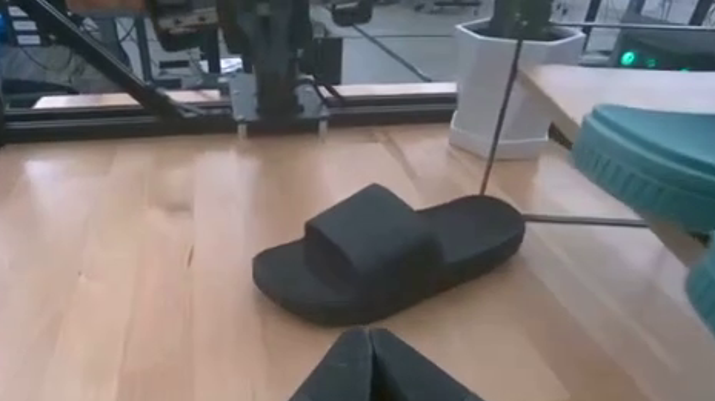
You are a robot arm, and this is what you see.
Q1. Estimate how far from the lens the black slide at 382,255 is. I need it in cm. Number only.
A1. 35.8

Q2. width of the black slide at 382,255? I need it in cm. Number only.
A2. 9.8

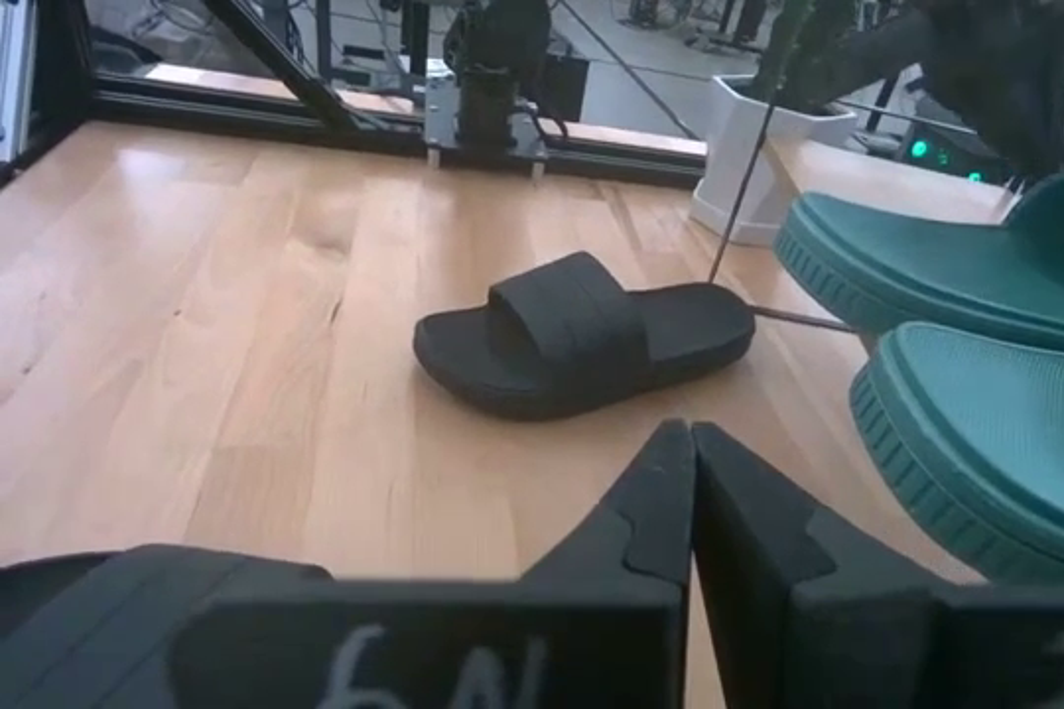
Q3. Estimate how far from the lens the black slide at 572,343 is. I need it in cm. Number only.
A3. 37.4

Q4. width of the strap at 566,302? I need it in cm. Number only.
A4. 9.4

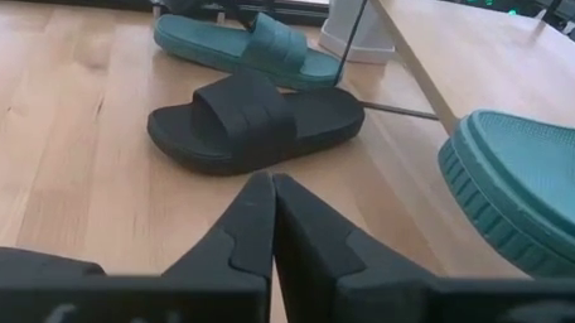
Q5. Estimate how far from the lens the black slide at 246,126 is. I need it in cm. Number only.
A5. 37.5

